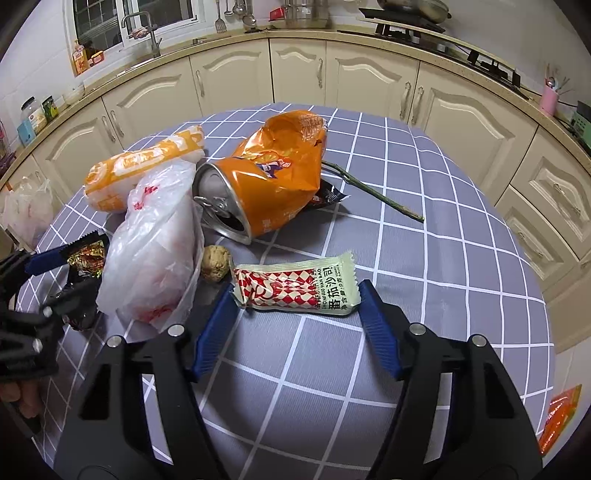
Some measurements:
### Does the glossy ketchup sachet located at (296, 286) lie beyond 1.8 in of the camera? Answer yes or no.
yes

### Does pixel (405, 169) lie beyond 10 in of the camera? Answer yes or no.
no

### Does pixel (337, 221) lie beyond 8 in of the camera? Answer yes or no.
no

### Does pixel (477, 180) lie beyond 12 in of the camera? Answer yes or no.
yes

### Does pixel (155, 397) lie beyond 1.7 in of the camera? Answer yes or no.
yes

### Does pixel (457, 290) lie beyond 2 in of the camera? Answer yes or no.
yes

